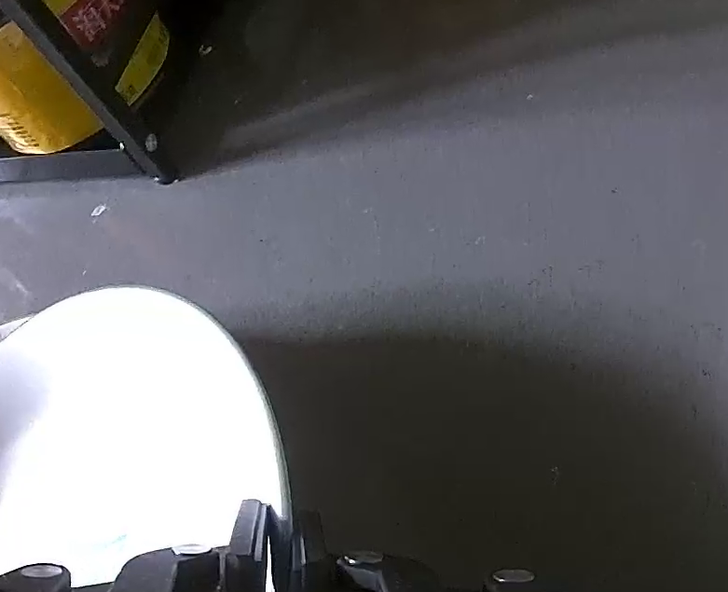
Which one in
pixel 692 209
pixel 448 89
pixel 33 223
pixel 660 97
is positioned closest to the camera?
pixel 692 209

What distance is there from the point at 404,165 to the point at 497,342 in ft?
0.273

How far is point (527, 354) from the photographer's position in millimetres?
225

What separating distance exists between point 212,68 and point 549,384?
0.222 metres

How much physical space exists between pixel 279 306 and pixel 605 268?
0.390 feet

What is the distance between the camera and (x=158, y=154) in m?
0.287

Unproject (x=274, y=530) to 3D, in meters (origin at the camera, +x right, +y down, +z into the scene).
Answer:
(-0.016, 0.043, 0.122)

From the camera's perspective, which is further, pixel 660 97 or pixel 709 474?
pixel 660 97

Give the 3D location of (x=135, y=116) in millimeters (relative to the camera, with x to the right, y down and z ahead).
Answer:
(-93, -76, 270)

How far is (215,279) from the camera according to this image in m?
0.270

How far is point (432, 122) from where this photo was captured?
0.277 m

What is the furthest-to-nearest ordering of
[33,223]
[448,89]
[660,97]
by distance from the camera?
[33,223], [448,89], [660,97]

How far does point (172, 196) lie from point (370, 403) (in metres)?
0.134

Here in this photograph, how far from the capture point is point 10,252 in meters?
0.311

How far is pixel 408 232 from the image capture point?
25.7 centimetres

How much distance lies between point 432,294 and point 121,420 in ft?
0.375

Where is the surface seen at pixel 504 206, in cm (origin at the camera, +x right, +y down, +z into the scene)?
(5.2, -3.3, 25.2)

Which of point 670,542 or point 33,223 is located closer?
point 670,542

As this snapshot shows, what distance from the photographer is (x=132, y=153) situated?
0.922 ft

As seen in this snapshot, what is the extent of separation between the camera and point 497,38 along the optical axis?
29.0 centimetres

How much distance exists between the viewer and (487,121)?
271 millimetres

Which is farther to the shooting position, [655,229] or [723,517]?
[655,229]

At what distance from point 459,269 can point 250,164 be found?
0.105 meters
